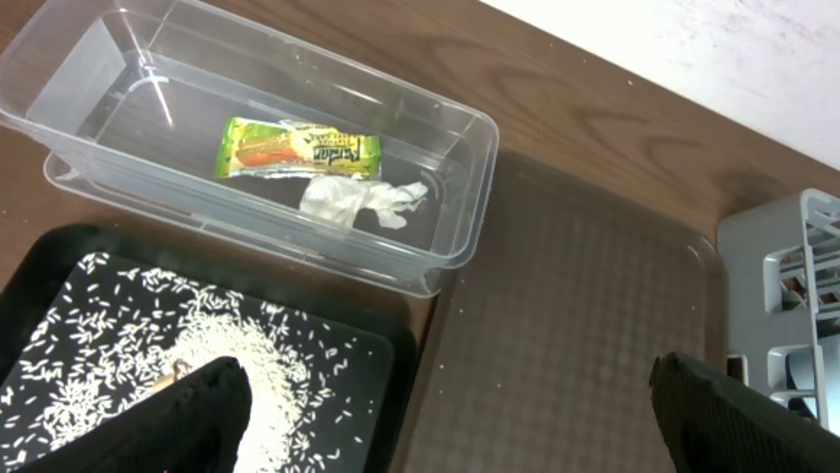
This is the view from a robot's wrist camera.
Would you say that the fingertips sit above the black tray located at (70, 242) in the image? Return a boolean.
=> False.
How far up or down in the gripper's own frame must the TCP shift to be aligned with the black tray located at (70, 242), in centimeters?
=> In the gripper frame, the vertical correction needed to align with the black tray located at (70, 242) is 9.9 cm down.
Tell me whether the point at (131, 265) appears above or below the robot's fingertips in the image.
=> The point at (131, 265) appears above the robot's fingertips in the image.
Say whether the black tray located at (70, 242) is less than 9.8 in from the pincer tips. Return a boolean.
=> False
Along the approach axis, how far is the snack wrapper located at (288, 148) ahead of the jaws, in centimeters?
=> Roughly 32.0 cm ahead of the tips.
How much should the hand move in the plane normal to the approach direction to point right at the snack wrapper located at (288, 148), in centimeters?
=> Shift 13.8 cm to the left and 5.7 cm down.
